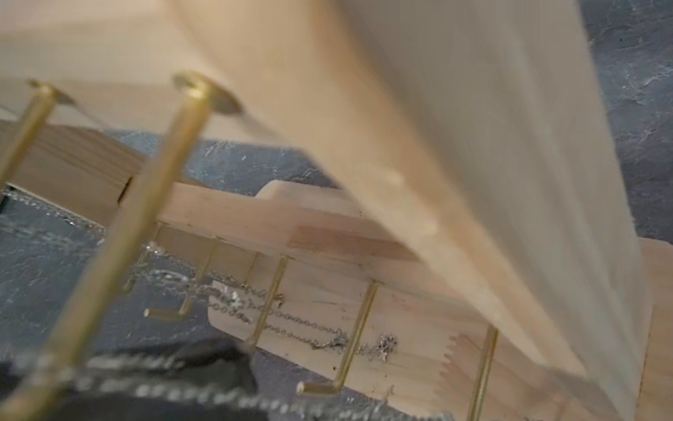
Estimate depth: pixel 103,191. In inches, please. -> 9.1
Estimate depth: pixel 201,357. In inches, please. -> 3.5
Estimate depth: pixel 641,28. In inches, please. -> 8.3
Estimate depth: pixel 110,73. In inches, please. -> 2.5
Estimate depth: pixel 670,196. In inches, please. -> 6.9
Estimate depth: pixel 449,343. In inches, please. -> 7.7
